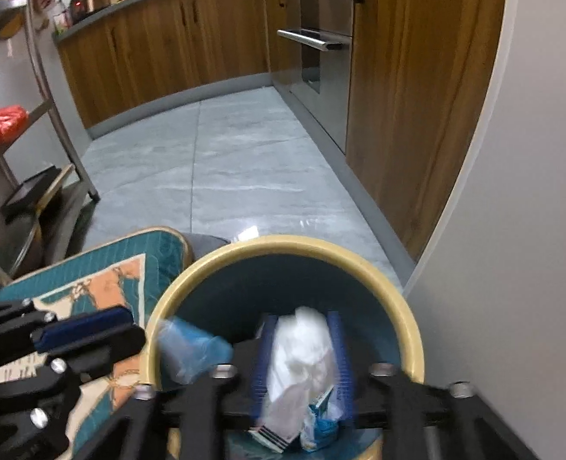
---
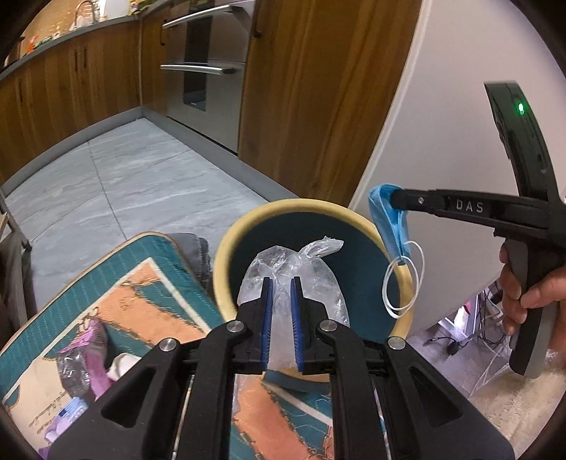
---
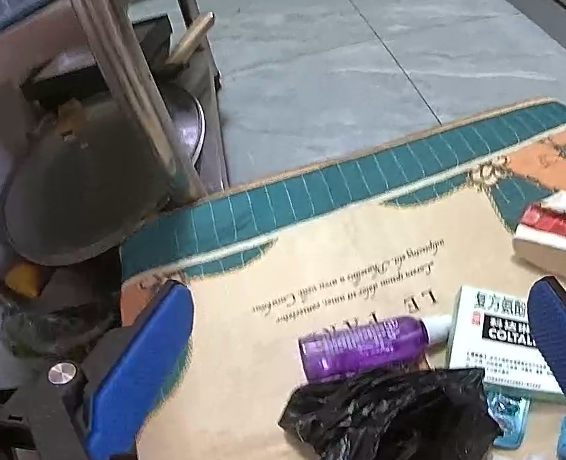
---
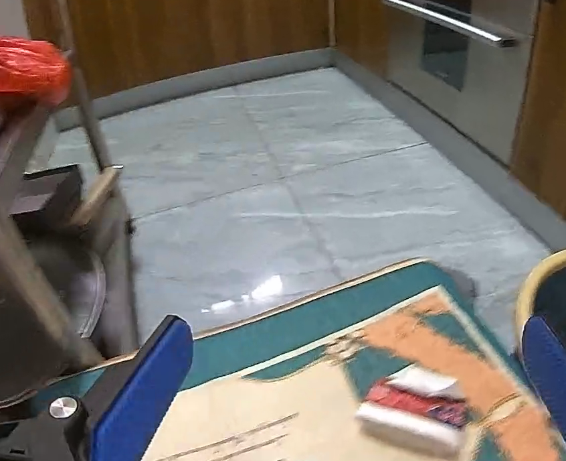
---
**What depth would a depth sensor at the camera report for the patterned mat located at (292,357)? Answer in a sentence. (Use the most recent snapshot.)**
It's about 41.4 centimeters away.

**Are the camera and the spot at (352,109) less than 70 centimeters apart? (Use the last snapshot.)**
No

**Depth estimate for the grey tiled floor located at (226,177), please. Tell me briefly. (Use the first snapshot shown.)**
Somewhere near 83.3 centimeters.

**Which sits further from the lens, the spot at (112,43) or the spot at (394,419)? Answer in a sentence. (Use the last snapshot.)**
The spot at (112,43) sits farther back.

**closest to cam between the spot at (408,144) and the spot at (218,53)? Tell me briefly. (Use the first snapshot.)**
The spot at (408,144).

